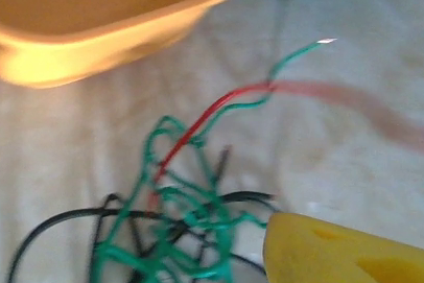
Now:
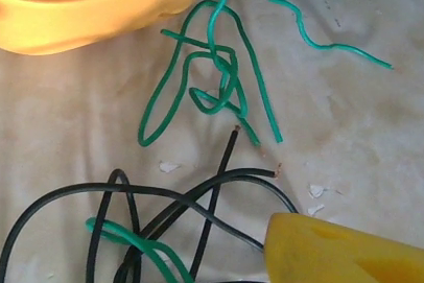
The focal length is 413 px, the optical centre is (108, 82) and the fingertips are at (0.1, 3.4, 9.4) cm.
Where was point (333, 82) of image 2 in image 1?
[325, 102]
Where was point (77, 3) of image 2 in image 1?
[78, 44]
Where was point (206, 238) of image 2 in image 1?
[205, 258]
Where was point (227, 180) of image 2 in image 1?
[224, 201]
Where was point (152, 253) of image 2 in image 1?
[155, 273]
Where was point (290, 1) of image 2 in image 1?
[283, 26]
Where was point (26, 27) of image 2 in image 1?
[33, 65]
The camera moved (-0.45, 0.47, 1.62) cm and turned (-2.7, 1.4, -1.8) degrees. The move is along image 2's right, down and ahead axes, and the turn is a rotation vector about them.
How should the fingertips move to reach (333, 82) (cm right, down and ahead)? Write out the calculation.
In image 1: (325, 102)
Lens distortion: small
Without the rotation = (325, 102) rotated by (2.7, -1.4, 1.8) degrees = (312, 89)
Shift in x = 312 − 333 = -21 px
Pixels from centre = 312 − 108 = 204 px
Depth = (focal length × move right − pixels from centre × move ahead) ÷ shift = (413 × (-0.45) − 204 × 1.62) ÷ (-21) = (-185.85 − 330.48) ÷ (-21) = -516.33 ÷ (-21) = 24.6 cm
Right of the camera = (x − centre x) × depth ÷ focal length = (333 − 108) × 24.6 ÷ 413 = 13.4 cm
Down from the camera = (y − centre y) × depth ÷ focal length = (82 − 82) × 24.6 ÷ 413 = 0.0 cm
From the fingertips = (right, down, depth) − fingertips = (13.4, 0.0, 24.6) − (0.1, 3.4, 9.4) = (13.3, -3.4, 15.2) cm
If I closed now, would that point be between the fingertips? no
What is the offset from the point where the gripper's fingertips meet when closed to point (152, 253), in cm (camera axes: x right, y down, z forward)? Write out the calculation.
In image 1: (155, 273)
Lens distortion: small
Without the rotation = (155, 273) rotated by (2.7, -1.4, 1.8) degrees = (138, 251)
Shift in x = 138 − 152 = -14 px
Pixels from centre = 138 − 108 = 30 px
Depth = (focal length × move right − pixels from centre × move ahead) ÷ shift = (413 × (-0.45) − 30 × 1.62) ÷ (-14) = (-185.85 − 48.6) ÷ (-14) = -234.45 ÷ (-14) = 16.7 cm
Right of the camera = (x − centre x) × depth ÷ focal length = (152 − 108) × 16.7 ÷ 413 = 1.8 cm
Down from the camera = (y − centre y) × depth ÷ focal length = (253 − 82) × 16.7 ÷ 413 = 6.9 cm
From the fingertips = (right, down, depth) − fingertips = (1.8, 6.9, 16.7) − (0.1, 3.4, 9.4) = (1.7, 3.5, 7.3) cm
If I closed now, would that point be between the fingertips? no
